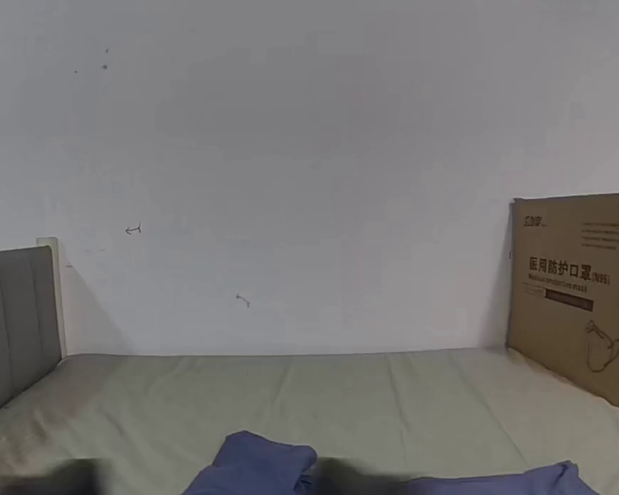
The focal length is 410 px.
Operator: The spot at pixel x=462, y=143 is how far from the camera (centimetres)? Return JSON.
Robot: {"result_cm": 126.0}
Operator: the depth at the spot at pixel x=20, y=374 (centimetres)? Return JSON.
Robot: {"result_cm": 78.7}
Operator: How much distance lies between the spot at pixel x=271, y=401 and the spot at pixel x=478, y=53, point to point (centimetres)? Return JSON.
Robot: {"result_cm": 127.7}
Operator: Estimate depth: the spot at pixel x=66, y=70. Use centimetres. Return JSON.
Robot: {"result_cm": 107.5}
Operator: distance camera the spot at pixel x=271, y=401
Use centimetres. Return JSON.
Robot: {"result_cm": 83.9}
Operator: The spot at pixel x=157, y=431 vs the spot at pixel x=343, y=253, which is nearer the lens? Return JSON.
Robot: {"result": "spot at pixel x=157, y=431"}
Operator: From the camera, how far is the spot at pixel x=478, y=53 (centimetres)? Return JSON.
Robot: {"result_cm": 125.2}
